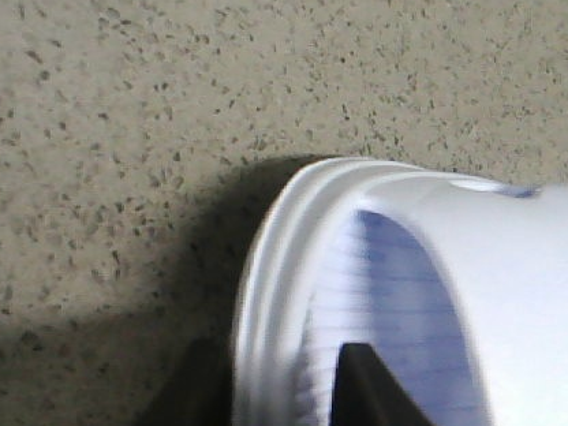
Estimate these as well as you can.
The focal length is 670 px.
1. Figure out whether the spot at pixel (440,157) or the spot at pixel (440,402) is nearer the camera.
The spot at pixel (440,402)
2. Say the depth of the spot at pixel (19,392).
Roughly 12.3 centimeters
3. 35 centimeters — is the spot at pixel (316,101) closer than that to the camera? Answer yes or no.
Yes
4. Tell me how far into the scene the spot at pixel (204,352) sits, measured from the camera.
Roughly 10.8 centimeters
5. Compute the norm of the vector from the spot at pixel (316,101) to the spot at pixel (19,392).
Roughly 10.5 centimeters
